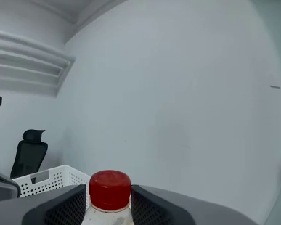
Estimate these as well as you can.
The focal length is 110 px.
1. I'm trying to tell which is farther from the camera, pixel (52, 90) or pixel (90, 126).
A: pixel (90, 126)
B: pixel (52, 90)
B: pixel (52, 90)
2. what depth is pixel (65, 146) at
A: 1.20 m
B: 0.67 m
A: 1.20 m
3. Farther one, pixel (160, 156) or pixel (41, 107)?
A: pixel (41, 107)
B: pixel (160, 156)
A: pixel (41, 107)
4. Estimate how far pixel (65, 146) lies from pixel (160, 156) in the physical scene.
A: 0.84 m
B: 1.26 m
B: 1.26 m
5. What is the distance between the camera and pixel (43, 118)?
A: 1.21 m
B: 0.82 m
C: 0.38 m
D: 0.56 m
A: 1.21 m
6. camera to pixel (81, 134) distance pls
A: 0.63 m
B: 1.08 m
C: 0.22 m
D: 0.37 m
B: 1.08 m
